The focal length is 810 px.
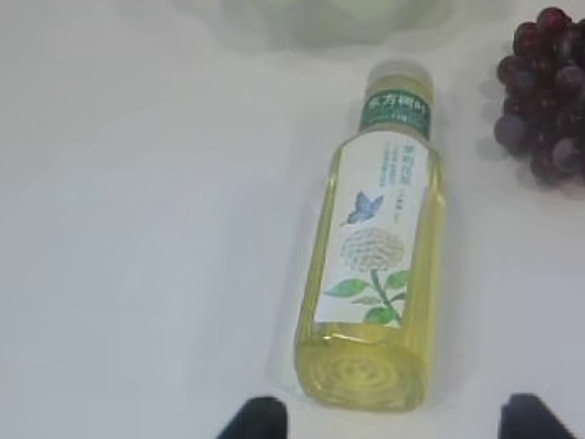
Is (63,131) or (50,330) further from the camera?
(63,131)

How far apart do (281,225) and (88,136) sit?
0.467 ft

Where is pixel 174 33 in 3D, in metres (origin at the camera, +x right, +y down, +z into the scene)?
(-0.080, -0.128, 0.578)

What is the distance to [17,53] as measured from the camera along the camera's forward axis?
0.575 metres

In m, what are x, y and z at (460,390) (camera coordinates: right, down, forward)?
(0.081, 0.083, 0.385)

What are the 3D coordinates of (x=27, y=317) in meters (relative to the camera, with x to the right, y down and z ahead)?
(-0.135, 0.051, 0.435)

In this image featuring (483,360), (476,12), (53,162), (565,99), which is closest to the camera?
(483,360)

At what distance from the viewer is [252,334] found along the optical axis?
1.364 ft

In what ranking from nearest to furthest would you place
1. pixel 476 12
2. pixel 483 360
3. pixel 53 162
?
pixel 483 360
pixel 53 162
pixel 476 12

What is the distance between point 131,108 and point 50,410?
209 mm

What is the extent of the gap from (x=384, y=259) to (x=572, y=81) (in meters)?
0.168

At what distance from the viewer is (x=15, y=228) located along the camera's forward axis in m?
0.475

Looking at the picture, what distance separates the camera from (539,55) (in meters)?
0.484

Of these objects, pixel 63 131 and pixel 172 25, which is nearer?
pixel 63 131

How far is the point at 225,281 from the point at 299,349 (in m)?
0.101

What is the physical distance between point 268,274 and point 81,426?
11.8cm

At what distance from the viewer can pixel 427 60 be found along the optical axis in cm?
54.1

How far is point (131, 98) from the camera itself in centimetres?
53.9

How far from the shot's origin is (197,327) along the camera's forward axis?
42.2 centimetres

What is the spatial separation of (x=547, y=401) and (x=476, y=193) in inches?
5.31

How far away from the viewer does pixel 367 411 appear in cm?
38.2

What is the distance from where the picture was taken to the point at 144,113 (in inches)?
20.82

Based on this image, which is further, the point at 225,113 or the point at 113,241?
the point at 225,113
